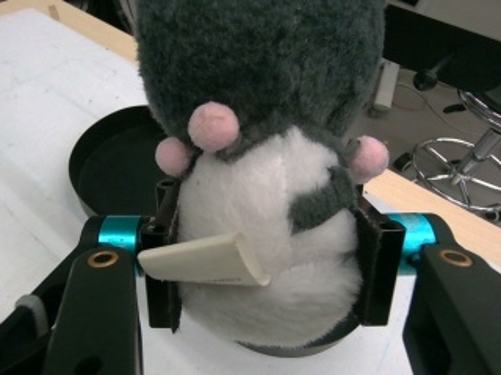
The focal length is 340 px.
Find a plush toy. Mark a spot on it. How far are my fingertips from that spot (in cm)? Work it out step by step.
Where the fingertips would meet: pixel (247, 206), depth ≈ 11.2 cm
Plush toy: pixel (259, 66), depth ≈ 7.1 cm
Ahead = object depth − fingertip depth = 7.1 − 11.2 = -4.1 cm
Right of the fingertips ≈ -0.1 cm
Down from the fingertips ≈ -3.2 cm
Straight-line distance = √(ahead² + right² + down²) = √((-4.1)² + (-0.1)² + (-3.2)²) = 5.2 cm
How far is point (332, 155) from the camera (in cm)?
7.7
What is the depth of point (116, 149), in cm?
36.0
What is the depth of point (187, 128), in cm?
8.5
